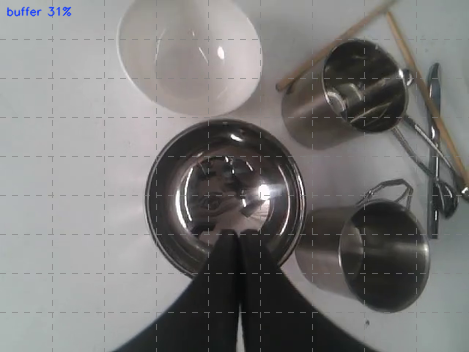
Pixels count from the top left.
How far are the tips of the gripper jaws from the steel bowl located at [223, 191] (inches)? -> 6
